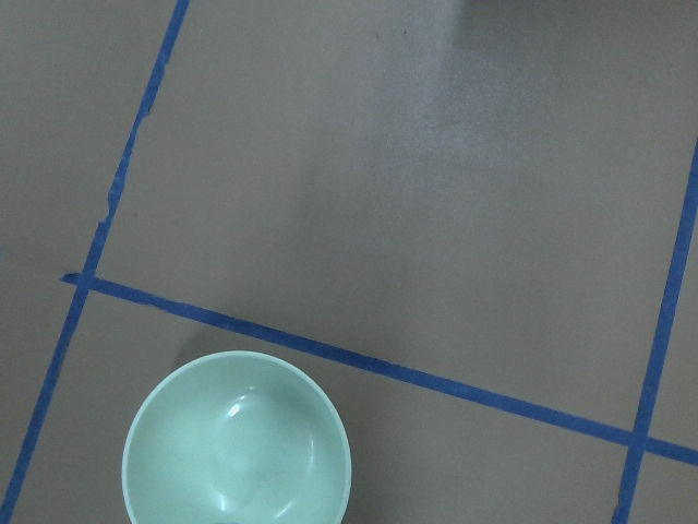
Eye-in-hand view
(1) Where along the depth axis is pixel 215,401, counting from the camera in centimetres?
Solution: 33.4
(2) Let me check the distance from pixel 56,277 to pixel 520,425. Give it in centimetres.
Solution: 34.5
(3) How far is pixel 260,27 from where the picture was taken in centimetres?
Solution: 38.4
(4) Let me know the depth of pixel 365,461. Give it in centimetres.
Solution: 34.1
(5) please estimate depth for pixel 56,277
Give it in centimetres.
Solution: 36.9
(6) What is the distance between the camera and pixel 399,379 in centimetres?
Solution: 34.6
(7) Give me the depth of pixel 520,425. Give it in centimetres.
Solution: 33.7
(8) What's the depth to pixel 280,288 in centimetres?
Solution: 35.9
